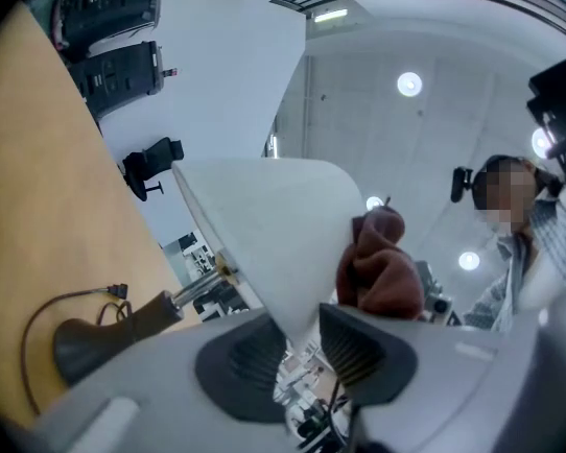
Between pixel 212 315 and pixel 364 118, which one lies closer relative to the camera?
pixel 212 315

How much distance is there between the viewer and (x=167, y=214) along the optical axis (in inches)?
94.70

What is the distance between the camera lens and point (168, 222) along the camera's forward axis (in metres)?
2.490

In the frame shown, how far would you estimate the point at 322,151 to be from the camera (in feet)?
18.011

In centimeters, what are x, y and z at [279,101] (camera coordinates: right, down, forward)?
(-10.7, -232.6, 249.7)

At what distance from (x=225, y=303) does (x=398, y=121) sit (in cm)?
537.3

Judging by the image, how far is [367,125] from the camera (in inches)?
149.38

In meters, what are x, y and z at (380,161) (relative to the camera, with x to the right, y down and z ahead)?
(2.853, -1.964, 3.960)

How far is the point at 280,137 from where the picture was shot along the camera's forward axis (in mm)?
6817

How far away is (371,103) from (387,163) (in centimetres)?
180.1

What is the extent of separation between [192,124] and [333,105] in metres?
4.523

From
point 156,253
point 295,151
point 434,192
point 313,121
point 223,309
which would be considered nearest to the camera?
point 156,253

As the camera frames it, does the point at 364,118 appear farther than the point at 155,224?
Yes

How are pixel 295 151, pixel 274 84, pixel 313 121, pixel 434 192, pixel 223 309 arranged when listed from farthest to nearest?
pixel 295 151, pixel 313 121, pixel 434 192, pixel 274 84, pixel 223 309

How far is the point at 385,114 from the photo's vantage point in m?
3.219

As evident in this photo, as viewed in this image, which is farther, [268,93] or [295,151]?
[295,151]

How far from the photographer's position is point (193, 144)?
2085 millimetres

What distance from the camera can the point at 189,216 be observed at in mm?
2718

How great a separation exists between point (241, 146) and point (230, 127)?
399 millimetres

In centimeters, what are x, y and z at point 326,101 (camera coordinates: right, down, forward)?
(138.2, -424.3, 438.5)

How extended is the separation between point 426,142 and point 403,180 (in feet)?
3.956

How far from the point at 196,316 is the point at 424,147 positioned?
5.065 m

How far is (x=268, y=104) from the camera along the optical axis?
2.422 metres
